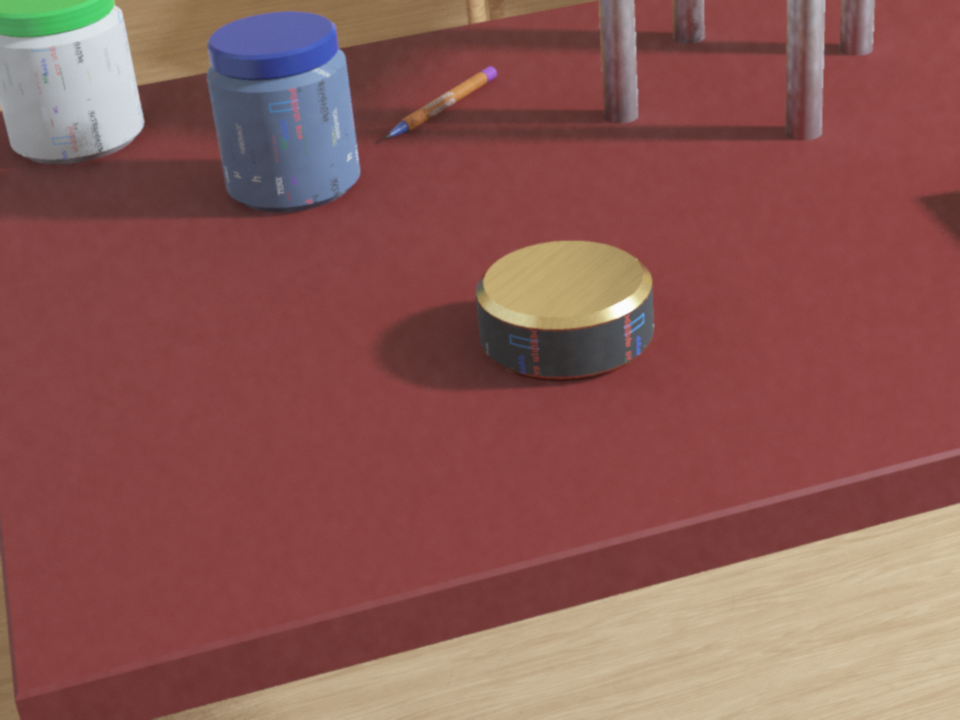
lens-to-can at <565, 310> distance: 767 mm
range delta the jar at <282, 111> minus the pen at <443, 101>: -146 mm
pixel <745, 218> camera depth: 910 mm
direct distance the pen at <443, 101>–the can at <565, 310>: 344 mm
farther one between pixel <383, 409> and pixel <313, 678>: pixel <313, 678>
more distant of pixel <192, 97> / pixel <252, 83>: pixel <192, 97>
